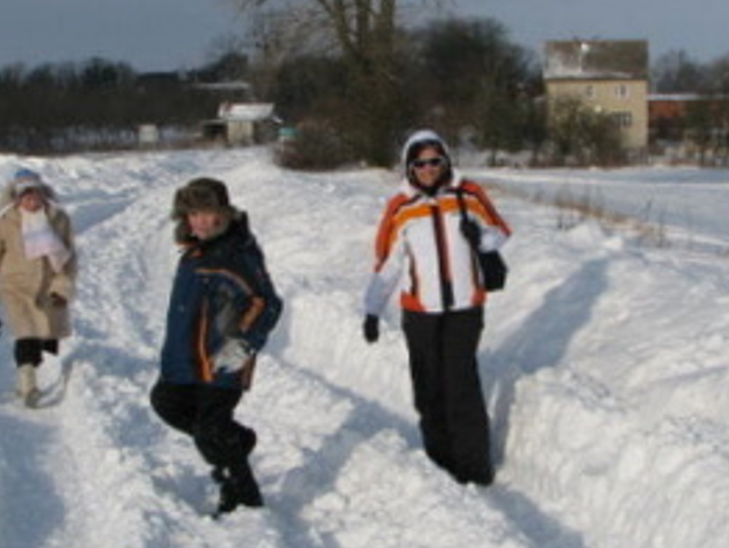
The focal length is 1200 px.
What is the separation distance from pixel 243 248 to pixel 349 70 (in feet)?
91.9

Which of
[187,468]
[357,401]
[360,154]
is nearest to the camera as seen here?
[187,468]

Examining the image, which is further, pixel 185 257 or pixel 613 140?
pixel 613 140

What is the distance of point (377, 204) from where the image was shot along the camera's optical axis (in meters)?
18.8

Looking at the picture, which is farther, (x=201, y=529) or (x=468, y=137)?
(x=468, y=137)

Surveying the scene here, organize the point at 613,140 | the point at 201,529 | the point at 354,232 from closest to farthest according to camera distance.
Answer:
the point at 201,529, the point at 354,232, the point at 613,140

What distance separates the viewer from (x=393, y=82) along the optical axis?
33.0 m

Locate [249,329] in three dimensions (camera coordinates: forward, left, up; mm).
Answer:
(5816, 552, -264)

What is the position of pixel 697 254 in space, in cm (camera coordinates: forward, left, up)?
(1163, -325, 19)

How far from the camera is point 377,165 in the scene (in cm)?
3464

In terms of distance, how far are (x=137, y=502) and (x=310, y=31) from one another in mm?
27713

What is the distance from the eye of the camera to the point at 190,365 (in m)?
5.80

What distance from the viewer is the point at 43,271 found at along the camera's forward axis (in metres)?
8.39

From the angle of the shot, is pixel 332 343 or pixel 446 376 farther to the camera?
pixel 332 343

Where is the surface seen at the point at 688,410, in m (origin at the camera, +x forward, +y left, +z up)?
(6.26, -1.70, -0.71)

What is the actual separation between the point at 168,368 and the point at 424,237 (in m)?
1.48

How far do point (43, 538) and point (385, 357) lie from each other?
146 inches

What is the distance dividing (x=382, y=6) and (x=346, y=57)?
67.7 inches

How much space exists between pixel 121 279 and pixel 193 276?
8506 millimetres

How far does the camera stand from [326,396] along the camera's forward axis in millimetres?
7889

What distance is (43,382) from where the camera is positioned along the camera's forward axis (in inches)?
343

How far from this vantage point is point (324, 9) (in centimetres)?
3238

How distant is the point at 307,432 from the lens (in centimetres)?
718
